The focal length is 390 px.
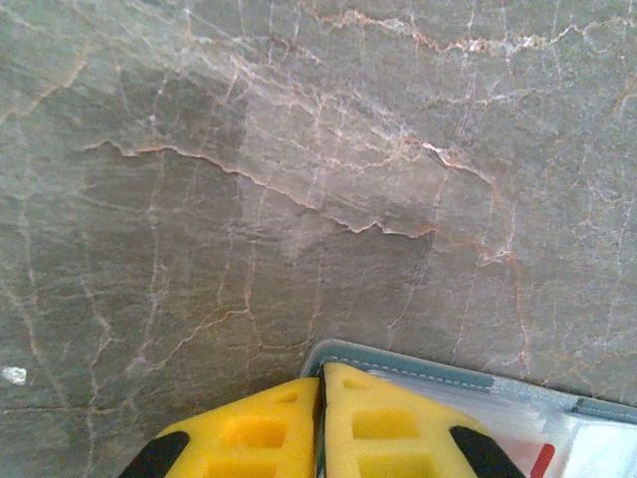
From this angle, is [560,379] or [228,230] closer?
[228,230]

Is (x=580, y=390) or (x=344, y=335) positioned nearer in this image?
(x=344, y=335)

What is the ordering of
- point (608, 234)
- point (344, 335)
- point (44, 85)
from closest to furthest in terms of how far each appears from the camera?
point (44, 85) < point (344, 335) < point (608, 234)

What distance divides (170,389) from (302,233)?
44 millimetres

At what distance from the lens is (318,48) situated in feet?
0.254

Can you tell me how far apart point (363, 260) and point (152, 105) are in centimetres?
5.5

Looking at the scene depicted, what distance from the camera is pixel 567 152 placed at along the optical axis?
10.7 cm

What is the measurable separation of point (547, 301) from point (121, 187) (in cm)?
12.0

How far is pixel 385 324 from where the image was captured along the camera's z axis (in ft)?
0.326

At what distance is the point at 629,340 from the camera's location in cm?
13.8

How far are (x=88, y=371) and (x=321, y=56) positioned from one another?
0.078 metres

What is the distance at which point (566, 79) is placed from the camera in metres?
0.101

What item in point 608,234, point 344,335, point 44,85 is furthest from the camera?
point 608,234

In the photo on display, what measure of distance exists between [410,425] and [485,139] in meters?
0.069

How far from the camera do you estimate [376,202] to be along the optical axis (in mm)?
90

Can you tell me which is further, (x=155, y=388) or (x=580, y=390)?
(x=580, y=390)

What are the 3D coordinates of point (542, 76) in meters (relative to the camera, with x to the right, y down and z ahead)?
(0.058, -0.041, 0.098)

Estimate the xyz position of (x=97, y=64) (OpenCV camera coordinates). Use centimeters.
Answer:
(-3.7, -3.0, 6.6)

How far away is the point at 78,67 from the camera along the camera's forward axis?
0.212 ft

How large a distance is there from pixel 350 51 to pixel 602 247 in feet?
0.333

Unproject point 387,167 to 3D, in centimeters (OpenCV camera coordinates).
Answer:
(1.7, -1.6, 8.9)

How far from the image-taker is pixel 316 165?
8.3 cm

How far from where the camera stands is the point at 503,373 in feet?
0.390
